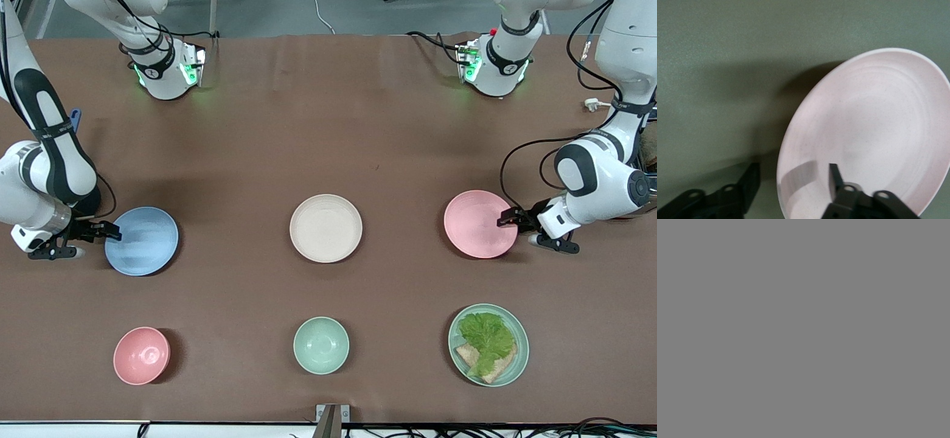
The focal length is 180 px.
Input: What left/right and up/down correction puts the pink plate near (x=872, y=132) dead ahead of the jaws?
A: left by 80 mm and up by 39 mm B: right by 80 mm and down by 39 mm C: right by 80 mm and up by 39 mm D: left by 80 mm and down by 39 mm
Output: C
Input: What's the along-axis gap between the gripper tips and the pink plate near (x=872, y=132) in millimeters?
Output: 23 mm
